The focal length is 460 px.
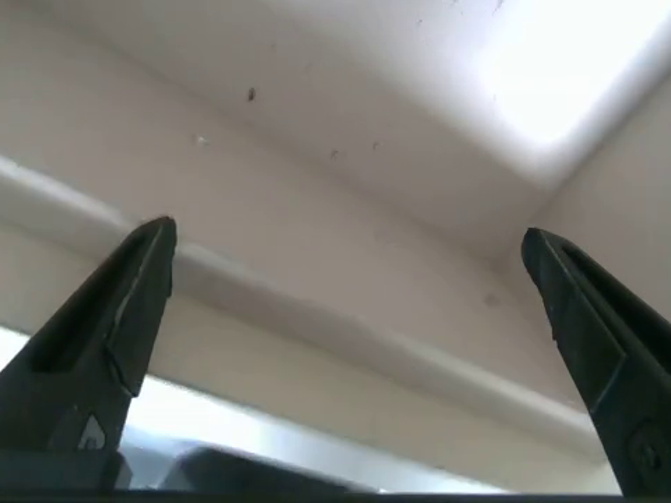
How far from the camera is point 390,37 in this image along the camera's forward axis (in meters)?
0.234

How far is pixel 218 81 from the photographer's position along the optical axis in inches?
9.09

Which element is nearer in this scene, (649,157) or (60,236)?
(60,236)

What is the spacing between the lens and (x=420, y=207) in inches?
11.03

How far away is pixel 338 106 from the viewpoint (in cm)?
24.7

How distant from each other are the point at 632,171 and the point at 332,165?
156 millimetres

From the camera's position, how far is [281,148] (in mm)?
245

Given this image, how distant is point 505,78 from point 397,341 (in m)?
0.172

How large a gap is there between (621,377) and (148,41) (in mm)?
231

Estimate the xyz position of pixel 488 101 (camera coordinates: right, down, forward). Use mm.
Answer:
(86, -85, 261)

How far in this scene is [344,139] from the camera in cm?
25.5

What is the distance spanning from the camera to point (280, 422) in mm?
129

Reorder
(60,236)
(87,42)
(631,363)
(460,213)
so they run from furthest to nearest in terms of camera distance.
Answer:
(460,213)
(87,42)
(60,236)
(631,363)

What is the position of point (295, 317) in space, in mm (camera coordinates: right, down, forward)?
(-14, 23, 157)

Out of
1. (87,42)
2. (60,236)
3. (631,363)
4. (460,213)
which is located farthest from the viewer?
(460,213)

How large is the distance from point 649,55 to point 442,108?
113 millimetres

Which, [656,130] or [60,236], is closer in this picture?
[60,236]

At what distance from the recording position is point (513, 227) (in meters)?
0.293

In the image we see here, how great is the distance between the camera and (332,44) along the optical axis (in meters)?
0.232

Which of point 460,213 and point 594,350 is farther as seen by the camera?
point 460,213

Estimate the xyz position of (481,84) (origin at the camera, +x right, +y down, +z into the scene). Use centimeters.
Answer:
(8.0, -9.2, 25.5)

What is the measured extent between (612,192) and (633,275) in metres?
0.052

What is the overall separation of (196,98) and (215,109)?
11 mm
